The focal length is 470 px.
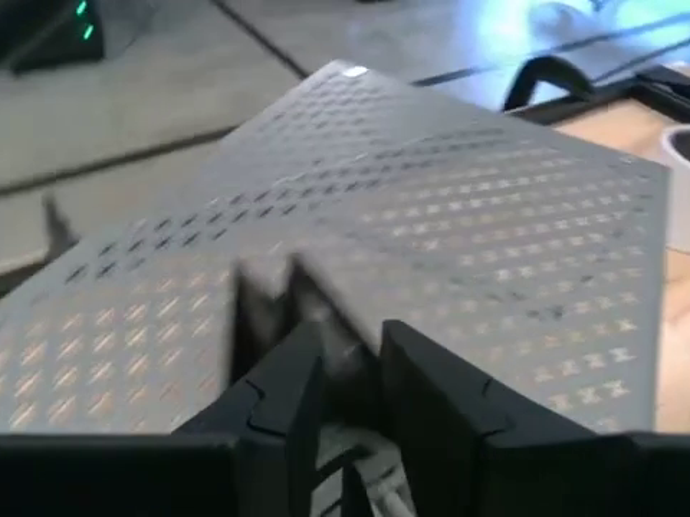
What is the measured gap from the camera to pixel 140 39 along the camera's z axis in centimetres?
267.3

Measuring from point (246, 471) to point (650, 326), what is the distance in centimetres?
19.9

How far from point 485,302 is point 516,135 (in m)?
0.135

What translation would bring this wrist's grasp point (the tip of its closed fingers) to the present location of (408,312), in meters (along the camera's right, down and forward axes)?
(0.021, 0.000, 0.066)

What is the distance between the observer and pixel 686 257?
43.4 cm

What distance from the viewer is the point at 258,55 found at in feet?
8.836

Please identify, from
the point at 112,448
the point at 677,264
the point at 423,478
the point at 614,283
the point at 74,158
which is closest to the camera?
the point at 112,448

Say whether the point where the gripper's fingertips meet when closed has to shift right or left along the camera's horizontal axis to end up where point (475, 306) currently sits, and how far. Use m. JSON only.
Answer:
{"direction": "right", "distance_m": 0.047}

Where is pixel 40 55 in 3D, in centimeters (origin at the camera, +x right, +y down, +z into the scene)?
(-155.3, -104.1, 226.3)

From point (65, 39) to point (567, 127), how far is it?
2.608m

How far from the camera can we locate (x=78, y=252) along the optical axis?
0.597 feet

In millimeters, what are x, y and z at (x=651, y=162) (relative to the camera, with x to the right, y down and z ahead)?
(173, -54, 274)

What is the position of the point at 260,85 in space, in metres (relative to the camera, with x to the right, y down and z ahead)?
(-0.449, -0.919, 2.452)

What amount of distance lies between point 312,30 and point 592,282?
3.203 meters

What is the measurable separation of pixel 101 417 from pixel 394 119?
8.42 inches

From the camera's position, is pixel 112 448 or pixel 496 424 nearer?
pixel 112 448

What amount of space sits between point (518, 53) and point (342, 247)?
3.365 meters

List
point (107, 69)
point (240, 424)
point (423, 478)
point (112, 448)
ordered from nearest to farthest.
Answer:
point (112, 448), point (240, 424), point (423, 478), point (107, 69)

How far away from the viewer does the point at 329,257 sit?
0.190 meters

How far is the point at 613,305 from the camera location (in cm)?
19.3

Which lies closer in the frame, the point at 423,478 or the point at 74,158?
the point at 423,478

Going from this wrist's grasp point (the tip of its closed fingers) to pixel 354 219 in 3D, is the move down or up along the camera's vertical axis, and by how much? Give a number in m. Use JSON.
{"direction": "up", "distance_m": 0.038}

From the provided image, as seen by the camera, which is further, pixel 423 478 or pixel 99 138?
pixel 99 138

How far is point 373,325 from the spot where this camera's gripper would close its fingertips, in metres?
0.057

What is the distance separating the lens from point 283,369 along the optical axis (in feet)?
0.254

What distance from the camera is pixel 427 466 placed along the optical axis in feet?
0.255

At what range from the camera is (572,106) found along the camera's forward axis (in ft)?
1.940
